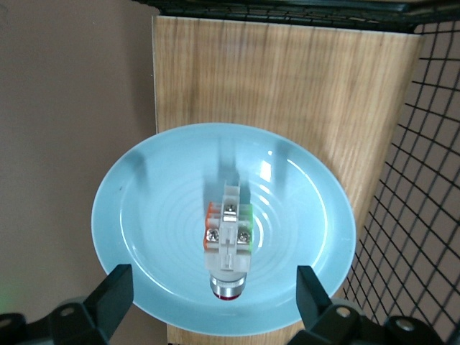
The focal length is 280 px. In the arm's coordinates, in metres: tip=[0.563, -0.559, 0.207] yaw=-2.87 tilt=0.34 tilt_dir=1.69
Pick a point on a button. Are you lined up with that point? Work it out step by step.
Button: pixel (228, 241)
Going straight down, the gripper lands at: (216, 265)
Offset right in the picture ≈ 0.008 m
Offset up in the picture ≈ 0.018 m
Picture right, in the arm's axes = (cos(yaw), sin(yaw)) = (cos(-2.87), sin(-2.87)) = (-0.963, -0.268)
Picture up, in the arm's axes = (-sin(yaw), cos(yaw)) = (0.268, -0.963)
Move = offset right × picture right + offset up × picture up = 0.008 × (-0.963, -0.268) + 0.018 × (0.268, -0.963) = (-0.003, -0.019) m
New position = tip + move = (0.563, -0.559) + (-0.003, -0.019) = (0.560, -0.578) m
Distance to move = √((-0.003)² + (-0.019)²) = 0.019 m
Lined up (within 0.02 m)? 0.019 < 0.02, so yes
